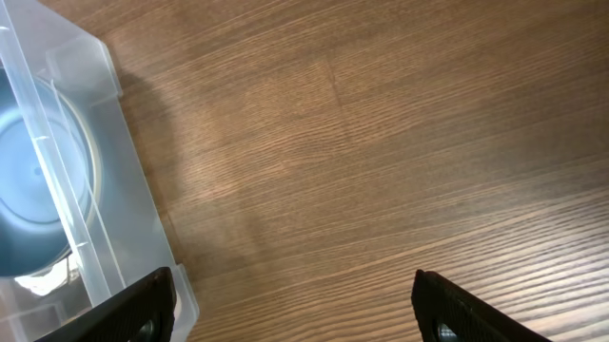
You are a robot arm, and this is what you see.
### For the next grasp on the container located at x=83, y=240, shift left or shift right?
That's left.

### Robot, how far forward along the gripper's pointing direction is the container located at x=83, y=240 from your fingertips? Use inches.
I'd say 4.4 in.

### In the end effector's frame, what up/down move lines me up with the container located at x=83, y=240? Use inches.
You'd move 2.8 in down.

